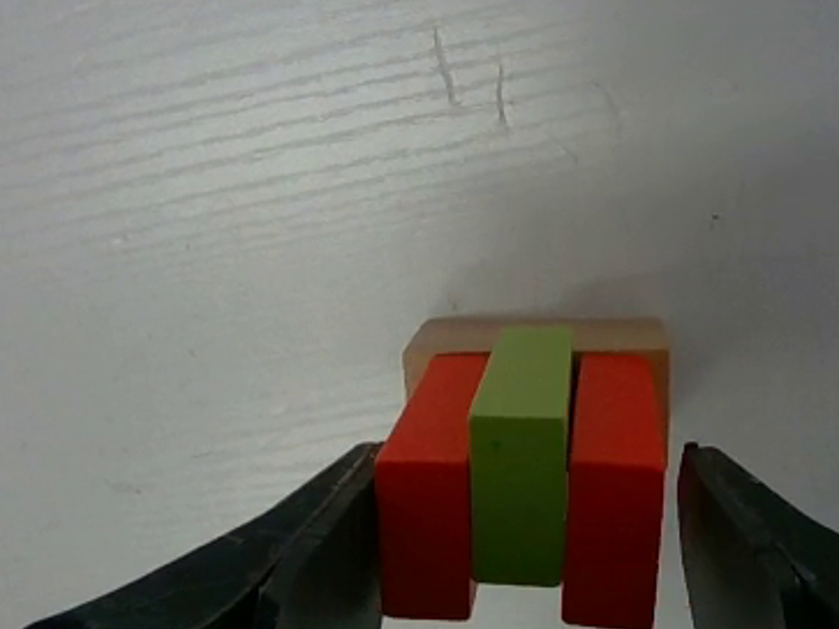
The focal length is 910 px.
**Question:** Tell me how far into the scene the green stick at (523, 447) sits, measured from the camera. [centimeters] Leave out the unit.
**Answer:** 12.2

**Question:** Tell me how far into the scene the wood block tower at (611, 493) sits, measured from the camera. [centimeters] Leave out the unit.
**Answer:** 12.1

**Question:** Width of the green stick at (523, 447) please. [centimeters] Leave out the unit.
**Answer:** 1.3

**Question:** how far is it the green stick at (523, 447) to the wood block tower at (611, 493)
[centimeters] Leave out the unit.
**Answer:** 1.3

